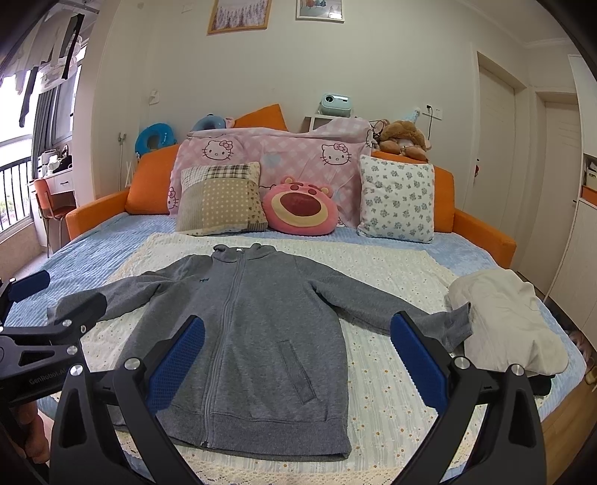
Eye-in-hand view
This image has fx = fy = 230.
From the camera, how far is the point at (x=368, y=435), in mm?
Roughly 261 mm

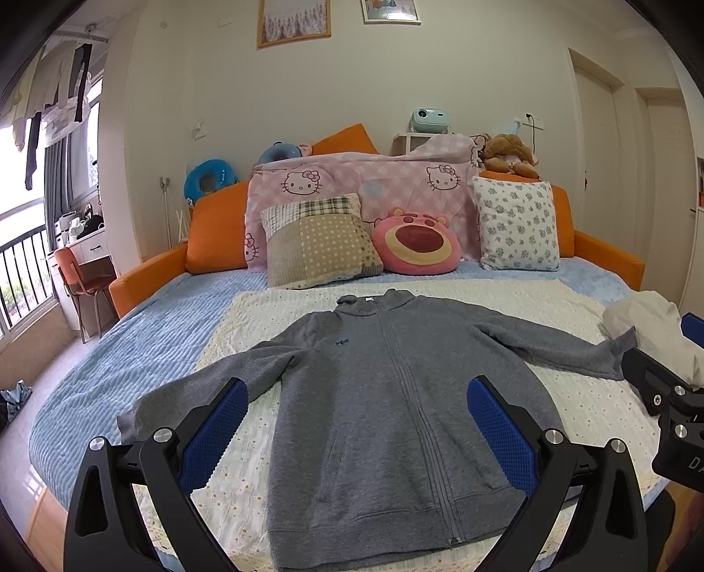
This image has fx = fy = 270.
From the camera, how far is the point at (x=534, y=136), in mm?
Roughly 1106 mm

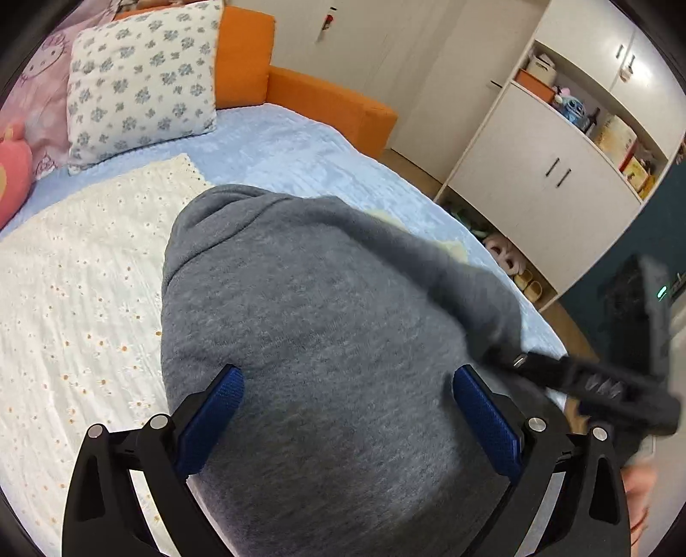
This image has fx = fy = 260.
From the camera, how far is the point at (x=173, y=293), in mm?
Roughly 107 mm

